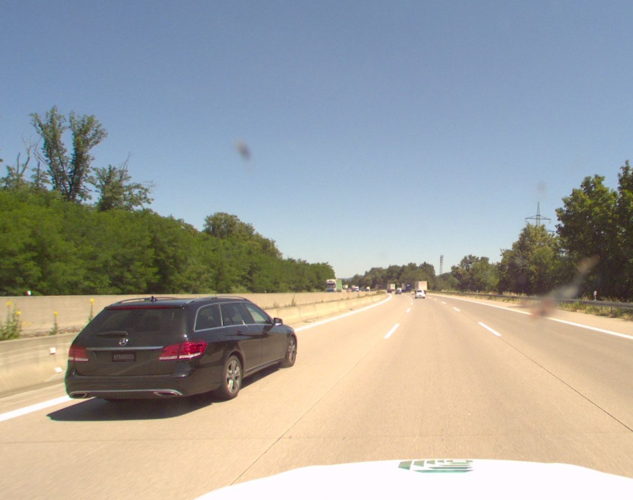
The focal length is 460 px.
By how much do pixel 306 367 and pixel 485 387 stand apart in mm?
4039

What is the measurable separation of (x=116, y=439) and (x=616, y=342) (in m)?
11.4

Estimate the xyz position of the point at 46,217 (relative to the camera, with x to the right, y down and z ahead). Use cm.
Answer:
(-1999, -221, 4235)

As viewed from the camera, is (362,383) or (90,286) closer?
(362,383)

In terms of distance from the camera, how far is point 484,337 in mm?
13493

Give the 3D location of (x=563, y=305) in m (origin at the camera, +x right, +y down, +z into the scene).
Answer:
(16.92, 3.73, 28.44)

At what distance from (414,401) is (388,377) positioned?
5.98ft

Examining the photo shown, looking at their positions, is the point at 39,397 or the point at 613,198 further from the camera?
the point at 613,198

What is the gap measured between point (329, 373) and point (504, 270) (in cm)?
7055

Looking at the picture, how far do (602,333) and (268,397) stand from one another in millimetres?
11396

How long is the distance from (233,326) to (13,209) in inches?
1761

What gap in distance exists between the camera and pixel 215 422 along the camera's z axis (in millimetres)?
5791

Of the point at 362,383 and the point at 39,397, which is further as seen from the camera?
the point at 362,383

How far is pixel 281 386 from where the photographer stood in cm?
763

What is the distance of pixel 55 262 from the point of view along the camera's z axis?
137 ft

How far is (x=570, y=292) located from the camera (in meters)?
38.5

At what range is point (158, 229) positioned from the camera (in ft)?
179

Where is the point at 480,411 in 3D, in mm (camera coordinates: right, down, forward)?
(1991, 1948, 5211)

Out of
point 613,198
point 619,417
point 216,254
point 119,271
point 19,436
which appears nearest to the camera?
point 19,436

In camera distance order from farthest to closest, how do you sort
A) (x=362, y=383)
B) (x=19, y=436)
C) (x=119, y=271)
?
(x=119, y=271)
(x=362, y=383)
(x=19, y=436)

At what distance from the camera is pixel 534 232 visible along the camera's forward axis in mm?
57573

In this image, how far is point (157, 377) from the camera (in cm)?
551

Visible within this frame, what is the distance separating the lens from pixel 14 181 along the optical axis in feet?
265
